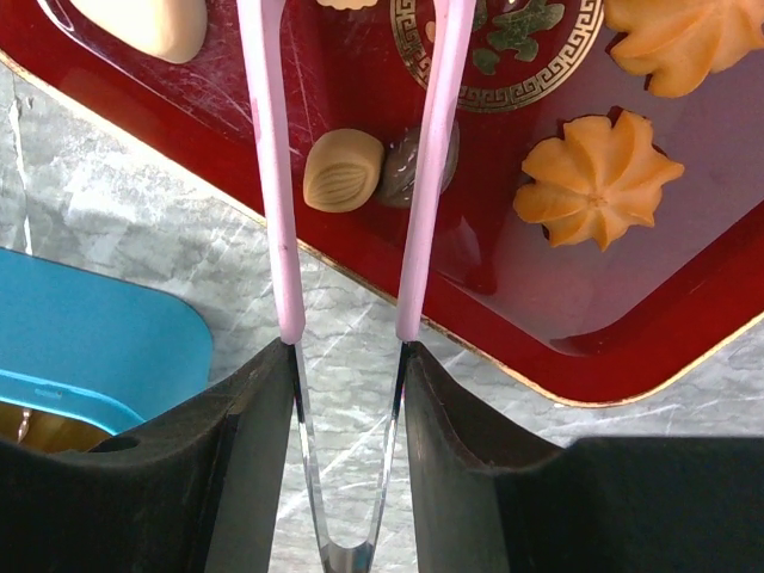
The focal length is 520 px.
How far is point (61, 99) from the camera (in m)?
0.14
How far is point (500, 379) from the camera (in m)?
0.20
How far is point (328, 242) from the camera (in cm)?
15.7
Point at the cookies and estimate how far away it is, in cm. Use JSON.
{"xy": [593, 182], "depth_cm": 14.4}
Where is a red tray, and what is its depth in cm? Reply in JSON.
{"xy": [688, 346], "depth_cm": 17.0}
